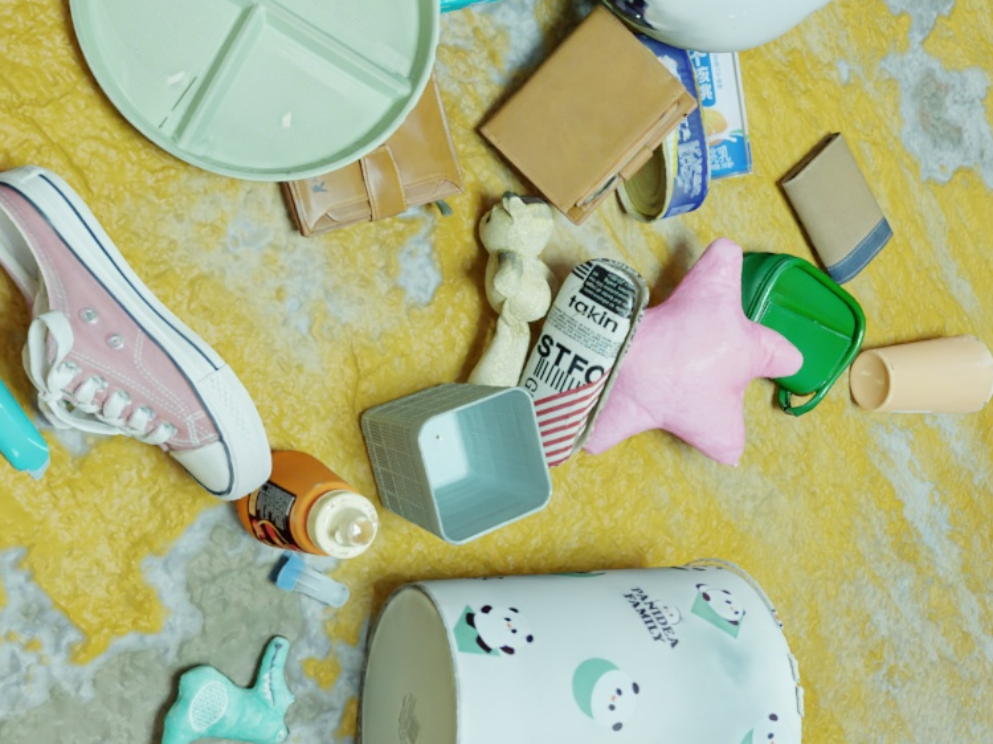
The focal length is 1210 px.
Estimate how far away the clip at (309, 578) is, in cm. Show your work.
Opposite edges: (277, 563), (344, 605)
Real span: about 5.5 cm
Apparent span = sqrt((344 - 277)^2 + (605 - 563)^2) = 79 px
Depth = focal length * real span / apparent span = 1210 * 5.5 / 79 = 84.2 cm
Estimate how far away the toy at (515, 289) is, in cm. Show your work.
Opposite edges: (518, 195), (504, 386)
Real span: about 14.3 cm
Apparent span = sqrt((518 - 504)^2 + (386 - 195)^2) = 192 px
Depth = focal length * real span / apparent span = 1210 * 14.3 / 192 = 90.1 cm
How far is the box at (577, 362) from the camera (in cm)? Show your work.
Opposite edges: (634, 269), (546, 461)
Real span: about 16.1 cm
Apparent span = sqrt((634 - 546)^2 + (461 - 269)^2) = 211 px
Depth = focal length * real span / apparent span = 1210 * 16.1 / 211 = 92.3 cm
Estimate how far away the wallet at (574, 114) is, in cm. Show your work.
Opposite edges: (651, 51), (526, 180)
Real span: about 13.3 cm
Apparent span = sqrt((651 - 526)^2 + (180 - 51)^2) = 180 px
Depth = focal length * real span / apparent span = 1210 * 13.3 / 180 = 89.4 cm
